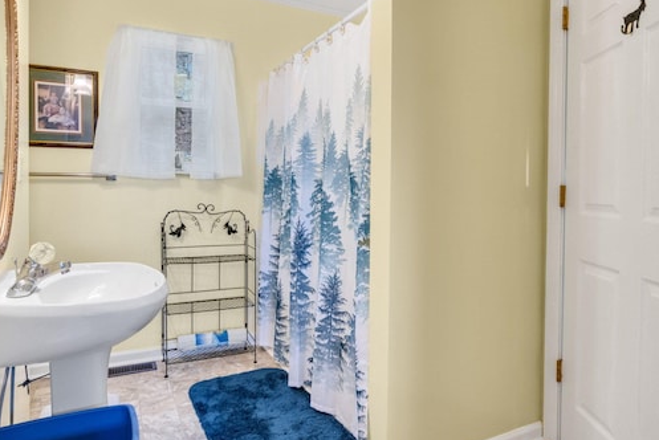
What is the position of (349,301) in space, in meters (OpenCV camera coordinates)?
(0.09, 0.37, 1.84)

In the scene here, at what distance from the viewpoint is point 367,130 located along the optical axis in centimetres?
162

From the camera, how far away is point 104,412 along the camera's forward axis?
128 centimetres

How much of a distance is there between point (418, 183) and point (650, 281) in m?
0.83

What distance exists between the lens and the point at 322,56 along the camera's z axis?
198 centimetres

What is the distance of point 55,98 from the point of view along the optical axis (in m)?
2.24

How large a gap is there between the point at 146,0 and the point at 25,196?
143cm

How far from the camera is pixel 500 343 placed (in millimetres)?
1795

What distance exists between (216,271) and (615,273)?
2249mm

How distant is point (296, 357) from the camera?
2.25 metres

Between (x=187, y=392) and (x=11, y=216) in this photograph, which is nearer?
(x=11, y=216)

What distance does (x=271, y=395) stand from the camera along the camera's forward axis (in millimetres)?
2193

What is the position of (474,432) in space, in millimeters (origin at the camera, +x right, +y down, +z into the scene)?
(604, 892, 1755)

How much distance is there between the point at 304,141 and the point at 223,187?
89cm

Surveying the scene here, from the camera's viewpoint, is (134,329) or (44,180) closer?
(134,329)

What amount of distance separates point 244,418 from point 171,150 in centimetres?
164

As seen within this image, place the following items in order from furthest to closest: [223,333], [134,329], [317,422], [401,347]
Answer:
[223,333] > [317,422] > [401,347] > [134,329]

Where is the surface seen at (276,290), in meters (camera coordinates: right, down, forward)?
(-0.35, 0.45, 2.56)

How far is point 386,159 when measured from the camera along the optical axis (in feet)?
4.88

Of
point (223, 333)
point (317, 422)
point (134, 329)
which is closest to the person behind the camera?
point (134, 329)

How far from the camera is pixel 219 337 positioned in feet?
9.09

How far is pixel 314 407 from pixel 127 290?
1096mm

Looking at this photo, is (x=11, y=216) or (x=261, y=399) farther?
(x=261, y=399)
